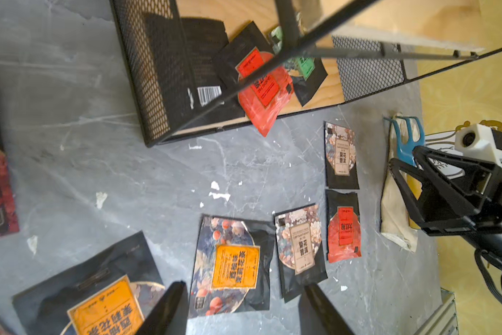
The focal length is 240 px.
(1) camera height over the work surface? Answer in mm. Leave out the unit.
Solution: 203
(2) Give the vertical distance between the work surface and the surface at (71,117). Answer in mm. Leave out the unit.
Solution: 0
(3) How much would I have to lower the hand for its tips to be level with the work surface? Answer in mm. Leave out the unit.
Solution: 122
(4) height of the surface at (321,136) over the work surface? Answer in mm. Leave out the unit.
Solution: 0
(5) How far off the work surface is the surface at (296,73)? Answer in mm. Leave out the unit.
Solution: 21
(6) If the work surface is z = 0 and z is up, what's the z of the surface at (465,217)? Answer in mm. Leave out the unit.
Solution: 138
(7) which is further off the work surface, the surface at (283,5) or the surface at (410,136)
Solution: surface at (283,5)
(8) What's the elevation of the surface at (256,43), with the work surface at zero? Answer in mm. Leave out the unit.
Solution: 19
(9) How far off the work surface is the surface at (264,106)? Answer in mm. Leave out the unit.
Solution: 20
